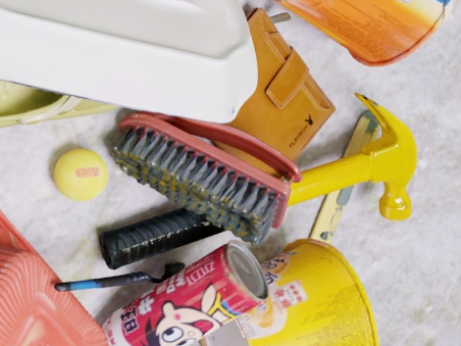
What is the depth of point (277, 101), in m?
0.78
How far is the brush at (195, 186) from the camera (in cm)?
72.1
